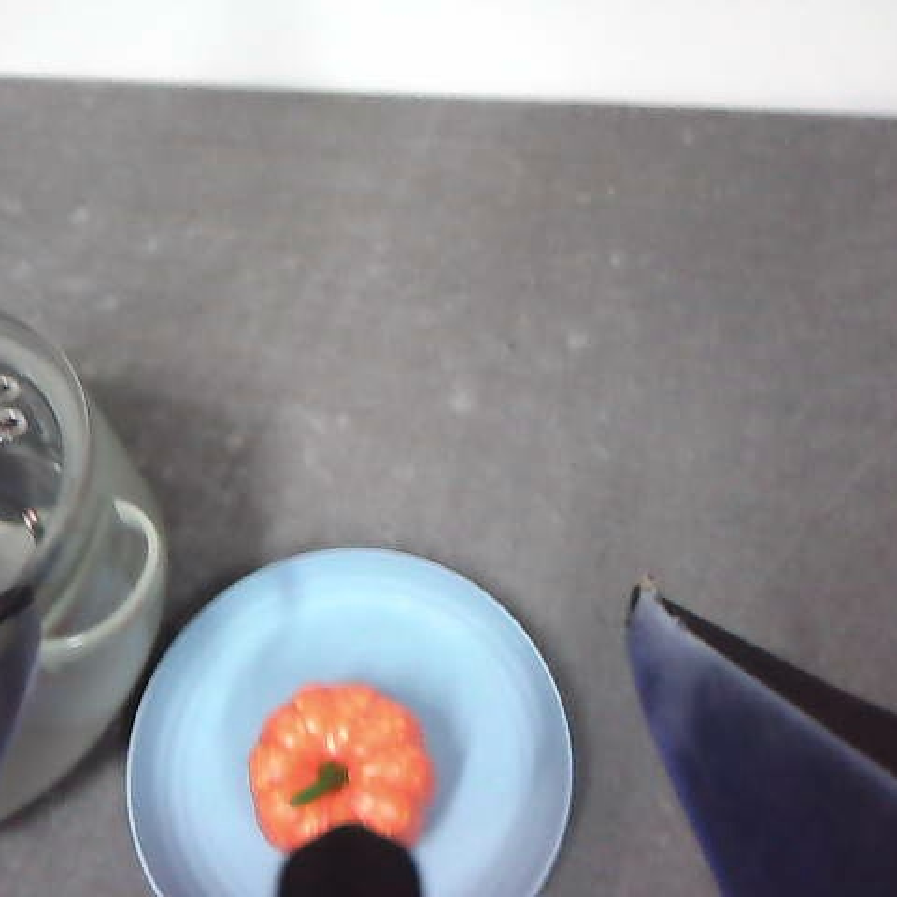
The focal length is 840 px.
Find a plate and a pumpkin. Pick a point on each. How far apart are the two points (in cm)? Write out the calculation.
Plate: at (471, 692), depth: about 40.8 cm
Pumpkin: at (341, 757), depth: about 34.6 cm
Gap across the image: about 6.4 cm
Depth gap = 40.8 - 34.6 = 6.2 cm
Total distance = sqrt(gap across the image^2 + depth gap^2) = sqrt(6.4^2 + 6.2^2) = 8.9 cm
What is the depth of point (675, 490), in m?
0.465
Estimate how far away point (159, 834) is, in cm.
37.7
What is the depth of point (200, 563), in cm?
47.3
